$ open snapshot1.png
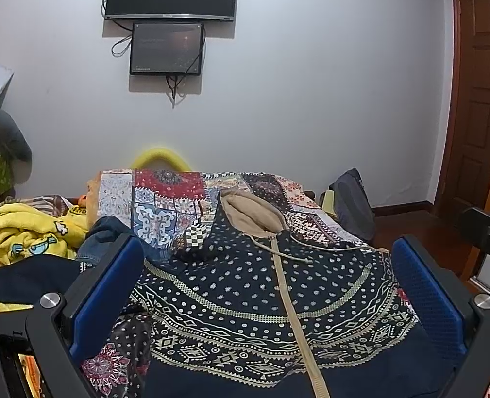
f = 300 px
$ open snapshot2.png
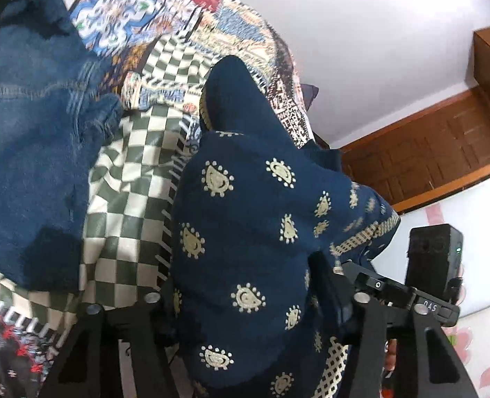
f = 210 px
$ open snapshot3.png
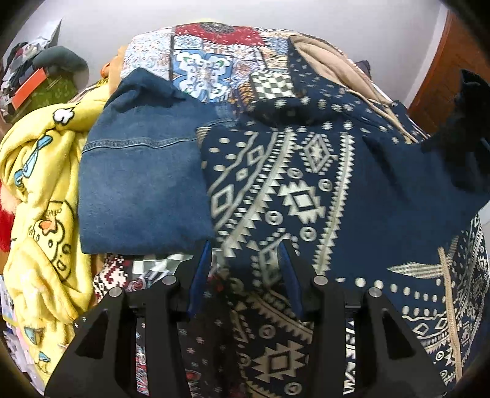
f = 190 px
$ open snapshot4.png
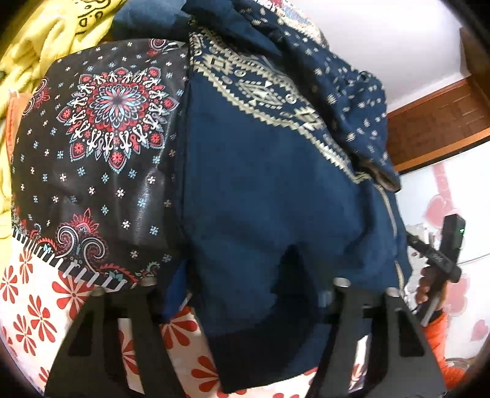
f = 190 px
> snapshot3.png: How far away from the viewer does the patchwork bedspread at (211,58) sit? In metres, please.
0.3
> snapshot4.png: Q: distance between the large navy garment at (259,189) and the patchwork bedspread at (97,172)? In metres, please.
0.1
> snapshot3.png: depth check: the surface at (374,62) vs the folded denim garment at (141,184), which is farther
surface at (374,62)
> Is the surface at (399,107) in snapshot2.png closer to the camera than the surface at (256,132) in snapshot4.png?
no
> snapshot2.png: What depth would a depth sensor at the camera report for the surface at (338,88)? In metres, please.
1.4
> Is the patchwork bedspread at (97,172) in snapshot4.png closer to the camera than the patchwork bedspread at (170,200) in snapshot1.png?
yes
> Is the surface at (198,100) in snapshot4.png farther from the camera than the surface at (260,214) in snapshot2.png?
yes
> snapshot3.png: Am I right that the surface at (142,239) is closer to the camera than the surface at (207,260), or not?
no
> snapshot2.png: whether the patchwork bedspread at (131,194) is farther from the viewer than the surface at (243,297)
yes
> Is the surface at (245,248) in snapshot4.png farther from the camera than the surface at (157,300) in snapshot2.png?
yes
